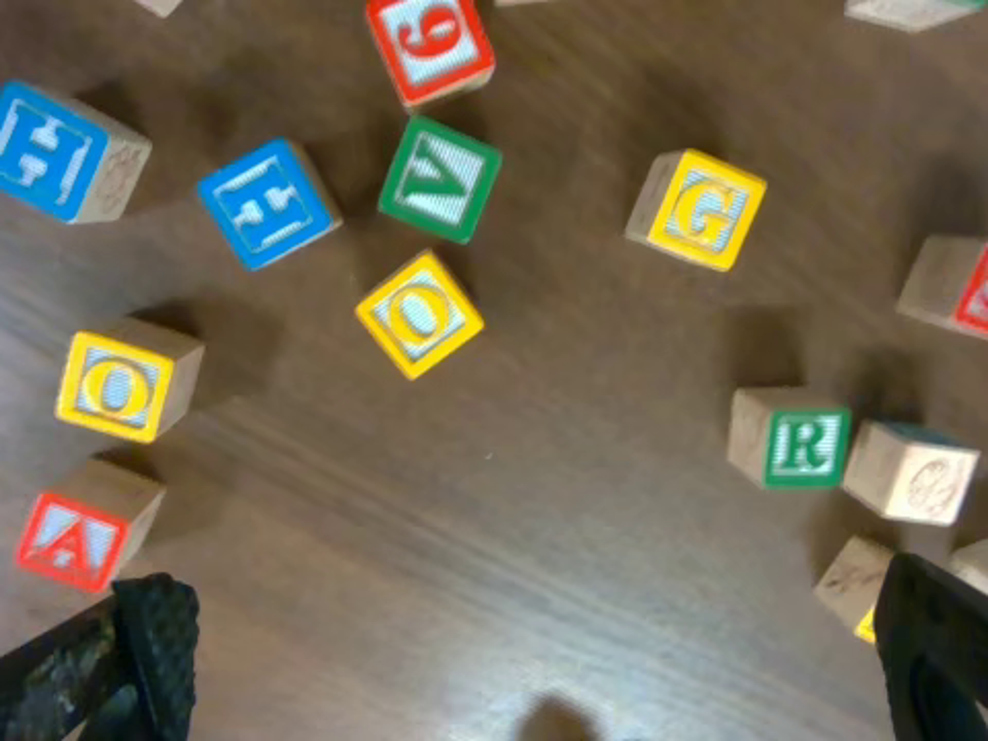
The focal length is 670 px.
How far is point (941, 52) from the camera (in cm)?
24.2
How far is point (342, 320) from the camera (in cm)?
24.3
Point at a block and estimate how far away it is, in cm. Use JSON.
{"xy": [64, 157], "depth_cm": 19.1}
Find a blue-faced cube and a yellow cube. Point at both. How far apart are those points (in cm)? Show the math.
Blue-faced cube: at (264, 196), depth ~ 20.0 cm
Yellow cube: at (416, 311), depth ~ 21.4 cm
Gap across the image ~ 5.5 cm
Depth gap = 21.4 - 20.0 = 1.4 cm
Total distance = sqrt(gap across the image**2 + depth gap**2) = sqrt(5.5**2 + 1.4**2) = 5.7 cm
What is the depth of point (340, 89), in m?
0.22
